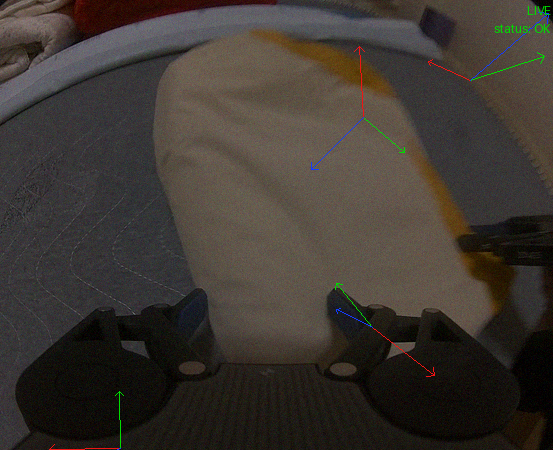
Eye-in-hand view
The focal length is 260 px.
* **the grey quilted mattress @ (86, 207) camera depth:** 23.0 centimeters
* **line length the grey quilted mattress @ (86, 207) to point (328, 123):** 26.8 centimeters
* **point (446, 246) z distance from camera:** 18.6 centimeters
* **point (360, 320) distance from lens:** 10.1 centimeters
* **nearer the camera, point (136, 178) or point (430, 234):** Point (430, 234)
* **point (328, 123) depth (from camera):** 21.4 centimeters
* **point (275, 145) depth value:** 17.3 centimeters
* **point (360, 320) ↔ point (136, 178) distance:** 26.3 centimeters
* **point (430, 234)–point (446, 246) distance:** 2.2 centimeters
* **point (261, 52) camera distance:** 20.8 centimeters
